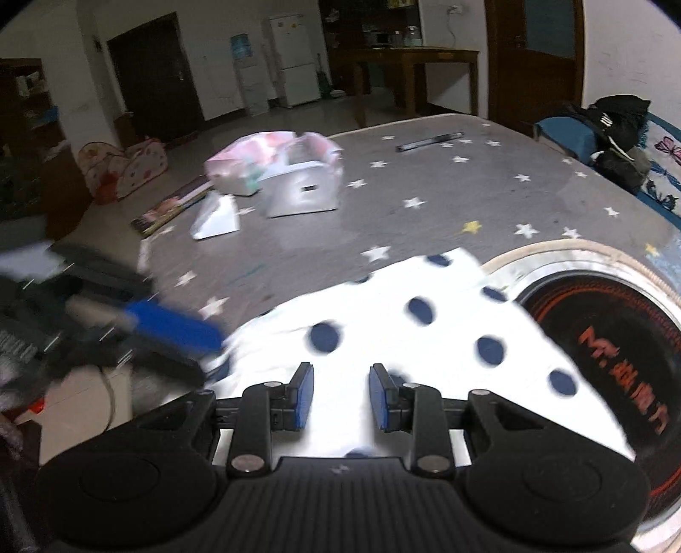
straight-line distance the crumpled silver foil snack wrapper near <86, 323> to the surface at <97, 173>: not in frame
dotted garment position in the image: <425, 340>
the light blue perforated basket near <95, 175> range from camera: can't see any light blue perforated basket
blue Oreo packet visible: N
